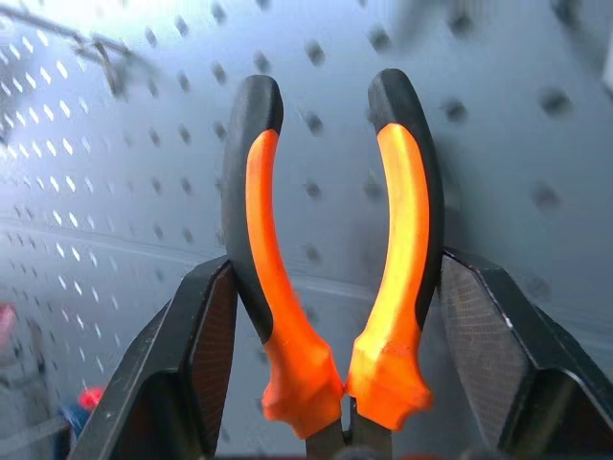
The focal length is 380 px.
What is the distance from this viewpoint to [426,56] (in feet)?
0.376

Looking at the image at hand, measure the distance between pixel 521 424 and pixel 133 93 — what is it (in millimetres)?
202

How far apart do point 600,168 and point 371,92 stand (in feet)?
0.204

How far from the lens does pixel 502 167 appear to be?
0.107 metres

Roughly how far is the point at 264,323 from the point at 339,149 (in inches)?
2.90

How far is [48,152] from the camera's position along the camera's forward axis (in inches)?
9.55

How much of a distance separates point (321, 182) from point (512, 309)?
3.33 inches

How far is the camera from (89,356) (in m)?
0.240

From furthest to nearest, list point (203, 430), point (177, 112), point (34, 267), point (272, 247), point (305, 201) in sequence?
1. point (34, 267)
2. point (177, 112)
3. point (305, 201)
4. point (272, 247)
5. point (203, 430)

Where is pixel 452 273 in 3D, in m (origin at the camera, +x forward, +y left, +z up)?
(0.086, -0.034, -0.010)

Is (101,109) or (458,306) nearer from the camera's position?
(458,306)

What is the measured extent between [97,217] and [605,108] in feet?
0.775

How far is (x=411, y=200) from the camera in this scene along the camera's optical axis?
8.6cm

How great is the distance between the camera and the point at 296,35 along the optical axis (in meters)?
0.137

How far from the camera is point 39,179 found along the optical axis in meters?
0.255

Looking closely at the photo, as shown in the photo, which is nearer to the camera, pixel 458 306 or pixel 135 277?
pixel 458 306

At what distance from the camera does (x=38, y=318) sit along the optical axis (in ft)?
0.908

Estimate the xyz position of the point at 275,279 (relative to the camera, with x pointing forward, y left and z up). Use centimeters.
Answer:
(8.5, 0.6, -1.1)

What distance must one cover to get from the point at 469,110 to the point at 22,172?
0.297 meters

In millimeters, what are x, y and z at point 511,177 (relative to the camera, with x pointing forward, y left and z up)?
(106, -59, 15)

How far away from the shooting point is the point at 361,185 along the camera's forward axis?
13.0 cm

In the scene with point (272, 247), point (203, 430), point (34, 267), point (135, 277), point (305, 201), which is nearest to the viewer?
point (203, 430)

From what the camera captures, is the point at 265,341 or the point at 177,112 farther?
the point at 177,112
